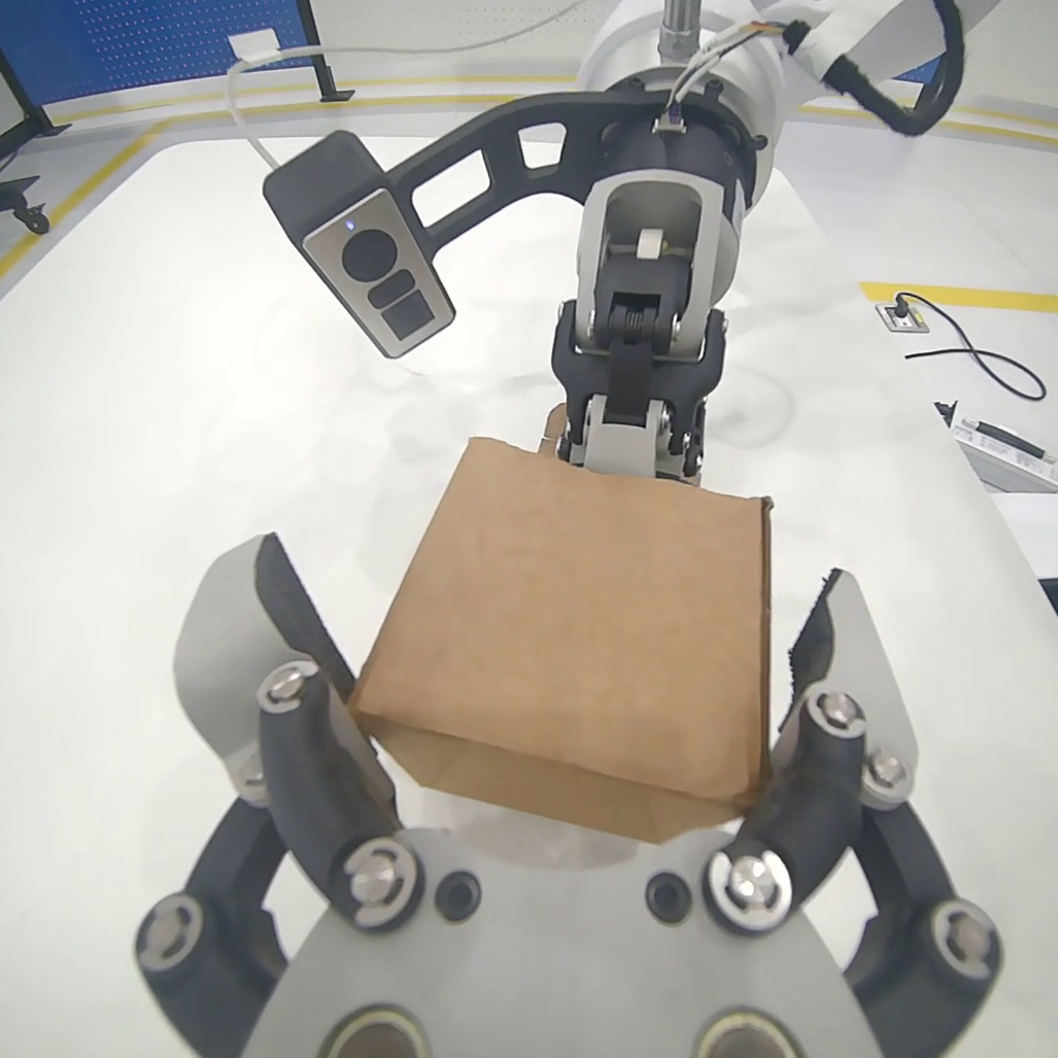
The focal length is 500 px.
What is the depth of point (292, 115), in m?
2.107
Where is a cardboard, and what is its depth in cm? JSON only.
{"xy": [570, 655], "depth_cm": 10.0}
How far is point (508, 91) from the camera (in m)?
2.184
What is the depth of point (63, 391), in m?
0.248
